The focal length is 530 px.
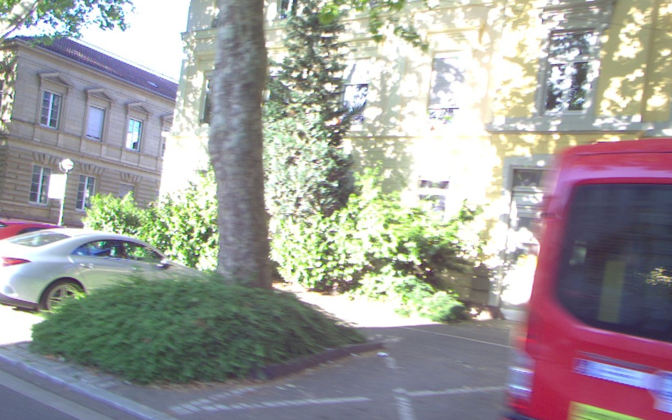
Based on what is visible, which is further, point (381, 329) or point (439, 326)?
point (439, 326)

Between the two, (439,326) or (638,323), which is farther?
(439,326)

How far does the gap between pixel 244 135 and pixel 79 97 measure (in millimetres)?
29751

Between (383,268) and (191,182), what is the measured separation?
8.04 meters

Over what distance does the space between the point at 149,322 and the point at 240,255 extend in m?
1.68

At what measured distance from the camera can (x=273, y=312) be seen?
6.88 meters

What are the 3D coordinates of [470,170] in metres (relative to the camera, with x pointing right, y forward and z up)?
(4.20, 16.76, 1.16)

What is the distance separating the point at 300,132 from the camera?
49.7 ft

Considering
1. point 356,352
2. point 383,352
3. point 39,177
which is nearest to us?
point 356,352

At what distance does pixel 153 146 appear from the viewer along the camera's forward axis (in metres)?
37.2

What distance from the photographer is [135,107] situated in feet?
118

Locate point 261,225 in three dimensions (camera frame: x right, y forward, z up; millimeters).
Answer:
(-1048, 7538, -213)

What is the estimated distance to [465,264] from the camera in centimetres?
1588

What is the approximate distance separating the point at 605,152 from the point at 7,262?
26.2ft

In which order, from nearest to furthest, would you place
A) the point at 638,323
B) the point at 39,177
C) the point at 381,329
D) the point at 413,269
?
the point at 638,323
the point at 381,329
the point at 413,269
the point at 39,177

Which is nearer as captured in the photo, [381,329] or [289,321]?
[289,321]

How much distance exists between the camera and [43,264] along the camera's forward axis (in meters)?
8.11

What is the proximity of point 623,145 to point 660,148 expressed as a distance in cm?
20

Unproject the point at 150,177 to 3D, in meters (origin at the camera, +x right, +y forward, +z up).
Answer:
(-12.70, 37.03, 2.10)

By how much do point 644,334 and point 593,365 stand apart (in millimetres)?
314

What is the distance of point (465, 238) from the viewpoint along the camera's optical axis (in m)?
16.6

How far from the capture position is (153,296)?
6.74 metres

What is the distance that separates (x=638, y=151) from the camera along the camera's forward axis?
310 centimetres
